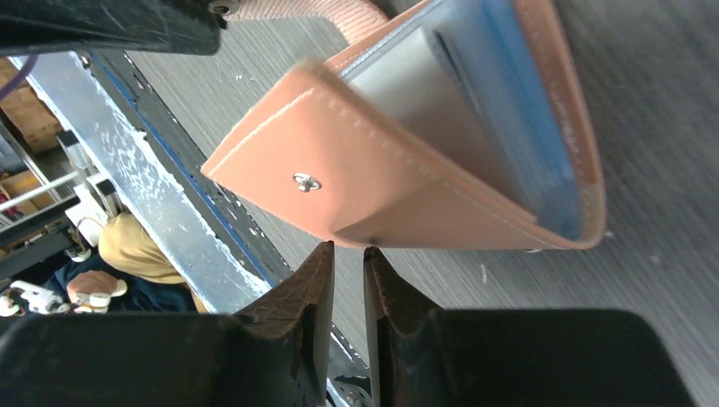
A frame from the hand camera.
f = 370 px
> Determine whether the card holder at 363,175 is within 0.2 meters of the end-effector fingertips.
yep
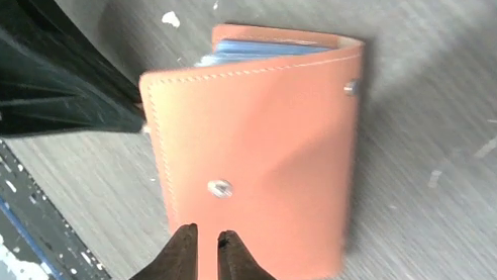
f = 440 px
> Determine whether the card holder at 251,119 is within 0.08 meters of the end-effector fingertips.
yep
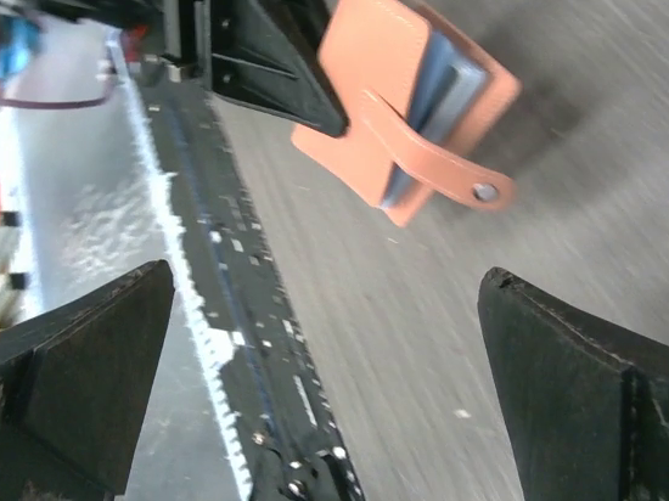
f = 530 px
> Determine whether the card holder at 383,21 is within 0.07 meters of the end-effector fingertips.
nope
